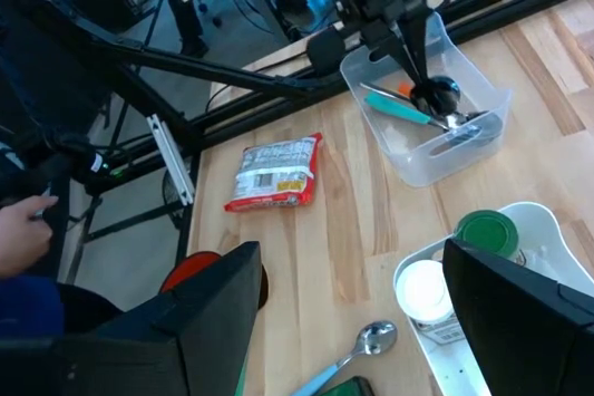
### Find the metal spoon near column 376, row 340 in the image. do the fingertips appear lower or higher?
higher

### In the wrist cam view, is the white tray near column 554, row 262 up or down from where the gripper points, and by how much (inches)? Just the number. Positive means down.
+4

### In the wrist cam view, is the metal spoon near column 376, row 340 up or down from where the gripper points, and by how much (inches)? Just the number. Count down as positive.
+8

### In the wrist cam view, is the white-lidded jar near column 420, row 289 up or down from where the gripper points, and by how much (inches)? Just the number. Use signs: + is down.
+4

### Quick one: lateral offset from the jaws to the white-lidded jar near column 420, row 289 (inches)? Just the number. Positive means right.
+2

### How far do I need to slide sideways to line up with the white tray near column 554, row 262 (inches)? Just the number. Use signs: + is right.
+7

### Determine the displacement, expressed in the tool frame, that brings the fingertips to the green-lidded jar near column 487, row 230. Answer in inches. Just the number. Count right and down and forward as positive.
[+4, +2, +6]

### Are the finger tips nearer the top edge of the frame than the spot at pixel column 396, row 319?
yes

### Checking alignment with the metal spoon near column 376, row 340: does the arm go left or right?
right

